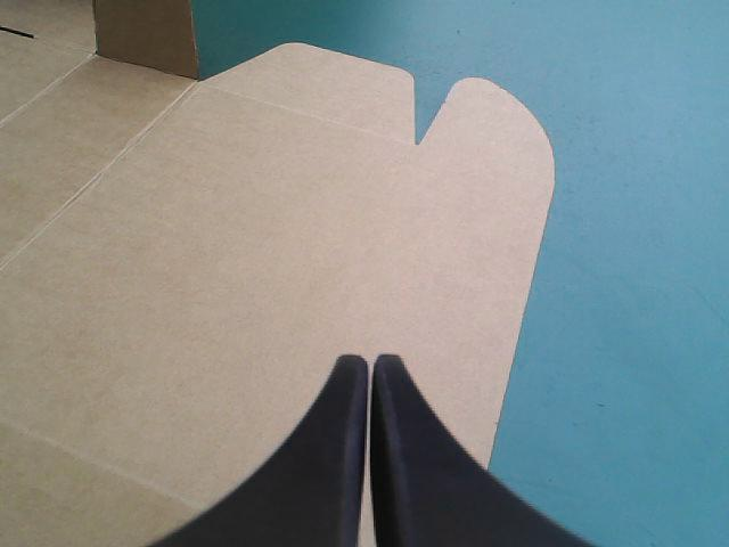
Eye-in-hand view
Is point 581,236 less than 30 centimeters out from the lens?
No.

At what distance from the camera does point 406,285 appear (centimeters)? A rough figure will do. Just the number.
33

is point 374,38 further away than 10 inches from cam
Yes.

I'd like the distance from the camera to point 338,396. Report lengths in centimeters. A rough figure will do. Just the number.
10

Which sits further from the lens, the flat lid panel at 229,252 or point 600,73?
point 600,73

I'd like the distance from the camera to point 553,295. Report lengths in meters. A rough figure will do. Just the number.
0.33

